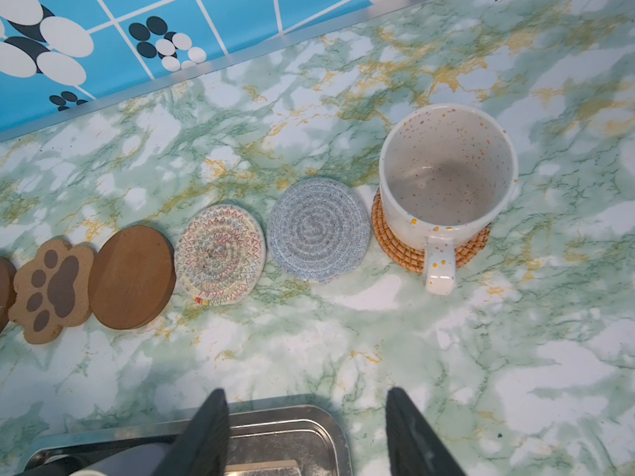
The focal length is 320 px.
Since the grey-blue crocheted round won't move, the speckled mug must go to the left in the image to meet it.
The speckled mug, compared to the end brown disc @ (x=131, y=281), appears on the right side in the image.
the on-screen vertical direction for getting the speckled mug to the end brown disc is down
